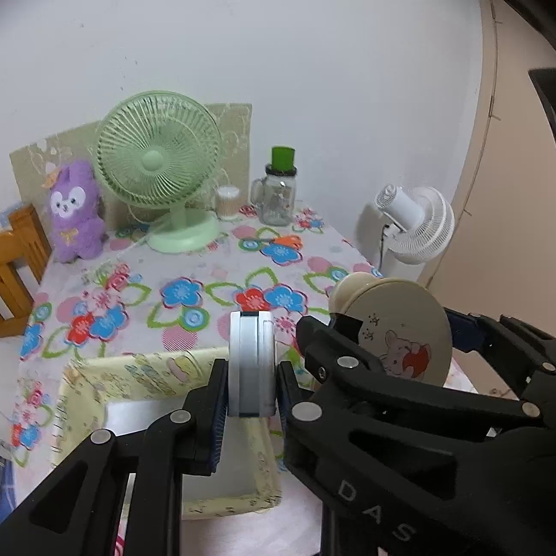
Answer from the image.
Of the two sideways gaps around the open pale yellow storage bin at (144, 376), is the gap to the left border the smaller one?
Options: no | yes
yes
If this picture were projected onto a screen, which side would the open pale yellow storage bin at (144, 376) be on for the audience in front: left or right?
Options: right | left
left
